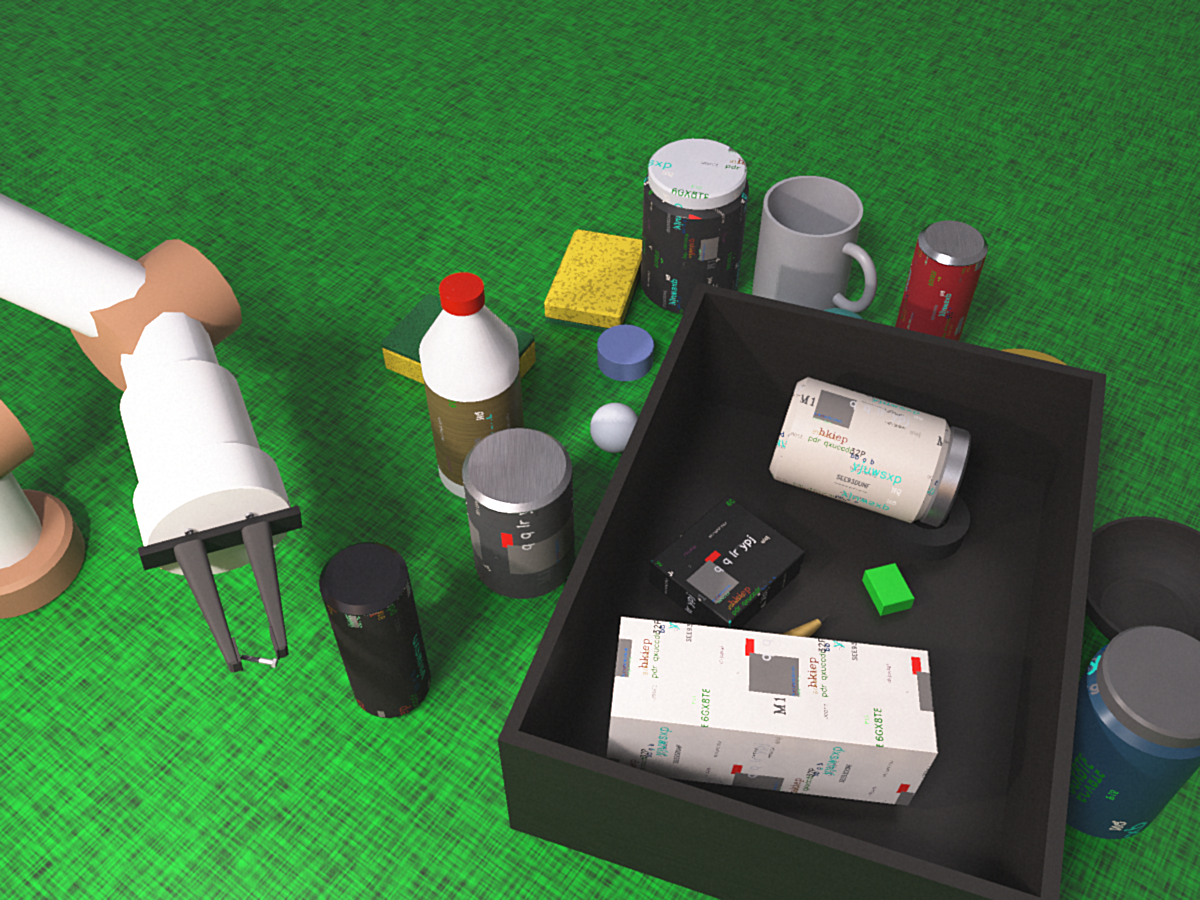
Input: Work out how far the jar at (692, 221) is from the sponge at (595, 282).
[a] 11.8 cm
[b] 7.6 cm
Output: a
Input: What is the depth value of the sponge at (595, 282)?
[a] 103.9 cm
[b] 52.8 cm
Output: a
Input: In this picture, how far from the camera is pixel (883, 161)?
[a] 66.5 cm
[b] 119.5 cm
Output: b
